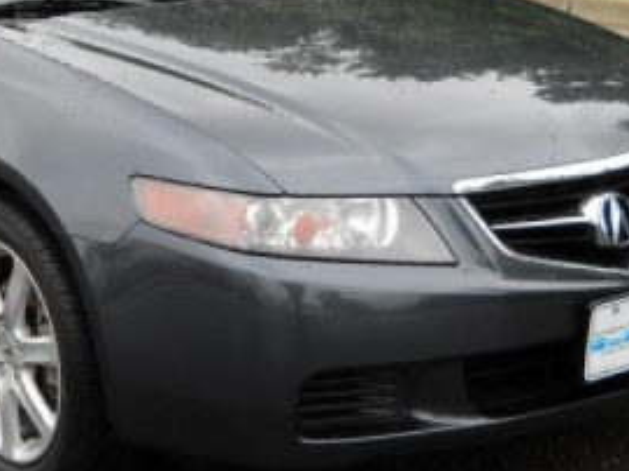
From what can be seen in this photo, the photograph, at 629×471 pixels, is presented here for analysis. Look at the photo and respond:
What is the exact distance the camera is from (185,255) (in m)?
3.33

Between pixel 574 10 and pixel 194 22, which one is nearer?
pixel 194 22

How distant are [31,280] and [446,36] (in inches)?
47.3

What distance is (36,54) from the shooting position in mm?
3838

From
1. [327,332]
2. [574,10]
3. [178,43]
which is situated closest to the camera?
[327,332]

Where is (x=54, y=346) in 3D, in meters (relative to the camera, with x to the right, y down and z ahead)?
(-0.57, 0.24, 3.64)

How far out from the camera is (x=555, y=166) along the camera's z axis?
352 cm

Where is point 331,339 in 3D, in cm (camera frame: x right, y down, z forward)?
(3, 20, 329)

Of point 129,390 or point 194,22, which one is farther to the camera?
point 194,22

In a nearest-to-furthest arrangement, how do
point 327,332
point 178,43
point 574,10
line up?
point 327,332, point 178,43, point 574,10

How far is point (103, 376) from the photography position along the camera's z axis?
3500mm

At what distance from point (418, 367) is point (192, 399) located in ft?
1.50

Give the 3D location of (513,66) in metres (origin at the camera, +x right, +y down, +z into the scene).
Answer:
(0.46, -0.40, 3.95)

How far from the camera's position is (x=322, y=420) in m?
3.37

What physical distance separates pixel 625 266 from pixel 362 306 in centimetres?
63

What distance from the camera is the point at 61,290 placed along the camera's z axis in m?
3.56

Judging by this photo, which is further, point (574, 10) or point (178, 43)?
point (574, 10)

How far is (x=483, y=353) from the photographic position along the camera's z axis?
132 inches

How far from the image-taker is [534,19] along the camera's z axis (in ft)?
14.6

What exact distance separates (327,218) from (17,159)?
74 cm

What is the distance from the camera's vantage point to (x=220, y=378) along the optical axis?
132 inches

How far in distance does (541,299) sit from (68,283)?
0.99 meters

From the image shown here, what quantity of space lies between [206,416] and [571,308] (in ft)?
2.52
